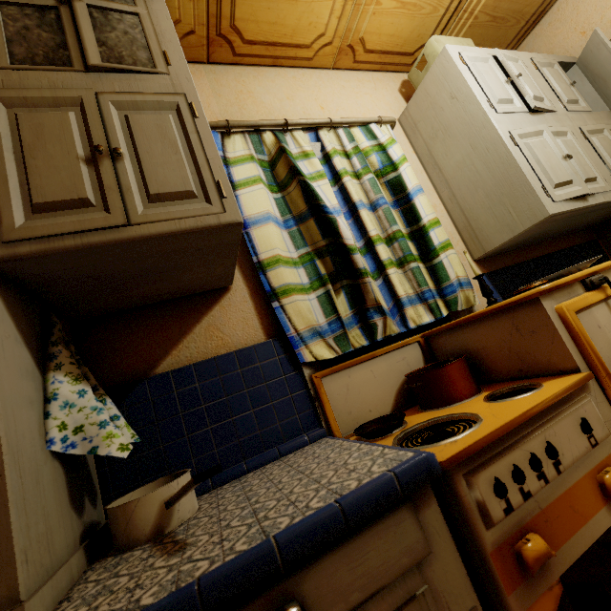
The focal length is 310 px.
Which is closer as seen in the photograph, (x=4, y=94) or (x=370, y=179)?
(x=4, y=94)

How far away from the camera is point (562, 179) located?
1527 mm

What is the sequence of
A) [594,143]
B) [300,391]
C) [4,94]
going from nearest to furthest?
[4,94], [300,391], [594,143]

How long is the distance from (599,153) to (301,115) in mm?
1749

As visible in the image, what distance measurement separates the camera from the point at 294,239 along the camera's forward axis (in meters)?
1.52

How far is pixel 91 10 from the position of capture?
101 cm

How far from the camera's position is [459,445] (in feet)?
2.41

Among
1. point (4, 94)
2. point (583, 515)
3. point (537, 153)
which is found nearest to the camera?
point (583, 515)

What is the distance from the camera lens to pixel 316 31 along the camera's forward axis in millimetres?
1827

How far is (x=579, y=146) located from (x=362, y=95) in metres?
1.33

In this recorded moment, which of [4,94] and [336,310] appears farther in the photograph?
[336,310]

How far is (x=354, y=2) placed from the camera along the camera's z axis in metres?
1.76

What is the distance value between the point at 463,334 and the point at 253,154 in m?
1.33

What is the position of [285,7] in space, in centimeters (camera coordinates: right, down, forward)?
(-11, -162, 166)

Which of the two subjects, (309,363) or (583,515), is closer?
(583,515)

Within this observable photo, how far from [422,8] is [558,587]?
2.80 metres

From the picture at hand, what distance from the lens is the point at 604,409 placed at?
35.8 inches

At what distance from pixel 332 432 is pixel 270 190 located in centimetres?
119

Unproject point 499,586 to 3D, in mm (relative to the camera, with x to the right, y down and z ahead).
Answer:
(418, 605, 658)

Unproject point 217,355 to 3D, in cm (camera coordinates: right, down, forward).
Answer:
(-35, 20, 123)

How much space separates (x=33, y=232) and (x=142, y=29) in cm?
85

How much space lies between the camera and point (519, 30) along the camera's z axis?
2.35 metres

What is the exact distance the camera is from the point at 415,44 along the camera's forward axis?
214 cm
